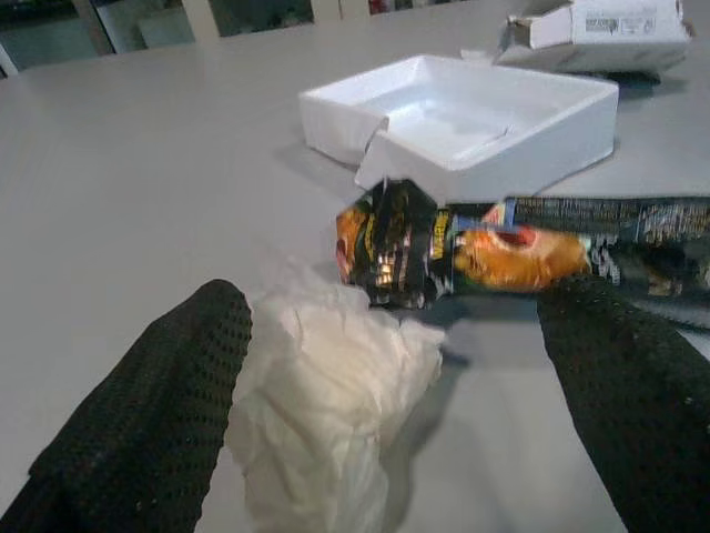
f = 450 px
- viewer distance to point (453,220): 0.150 meters.
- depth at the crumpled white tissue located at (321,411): 0.100 meters.
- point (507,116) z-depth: 0.266 meters.
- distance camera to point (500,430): 0.128 meters.
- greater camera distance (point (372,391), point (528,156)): Point (528,156).
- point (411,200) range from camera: 0.162 meters.
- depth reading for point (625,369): 0.070 meters.
